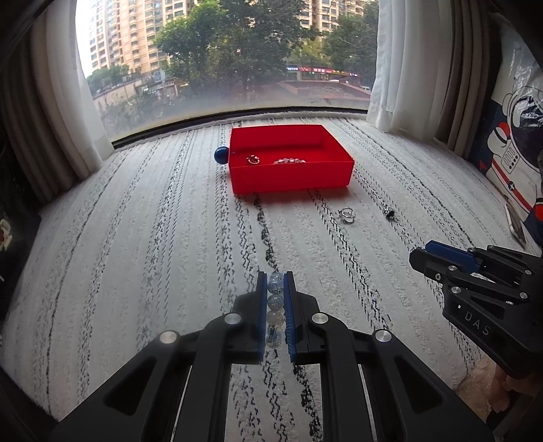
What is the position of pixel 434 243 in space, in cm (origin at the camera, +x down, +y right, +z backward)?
(1.6, 14.8, -14.6)

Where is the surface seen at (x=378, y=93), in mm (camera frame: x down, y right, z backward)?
(-429, 350, -511)

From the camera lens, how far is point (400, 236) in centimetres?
26.8

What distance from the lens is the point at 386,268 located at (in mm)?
233

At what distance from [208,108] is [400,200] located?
23.79 inches

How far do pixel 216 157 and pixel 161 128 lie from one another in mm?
383

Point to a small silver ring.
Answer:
[253, 159]

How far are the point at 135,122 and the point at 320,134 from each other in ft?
1.965

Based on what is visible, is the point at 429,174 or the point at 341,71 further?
the point at 341,71

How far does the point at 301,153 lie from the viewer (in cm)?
43.1

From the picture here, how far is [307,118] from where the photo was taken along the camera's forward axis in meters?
0.615

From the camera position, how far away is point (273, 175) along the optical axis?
1.022 ft

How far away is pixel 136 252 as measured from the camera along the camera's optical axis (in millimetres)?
255

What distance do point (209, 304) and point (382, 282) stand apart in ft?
0.661

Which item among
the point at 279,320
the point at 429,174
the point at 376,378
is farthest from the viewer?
the point at 429,174

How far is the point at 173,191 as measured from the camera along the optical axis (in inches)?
13.88

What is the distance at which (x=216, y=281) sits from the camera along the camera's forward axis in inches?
9.03

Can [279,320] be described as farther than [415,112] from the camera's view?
No

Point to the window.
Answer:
(238, 51)
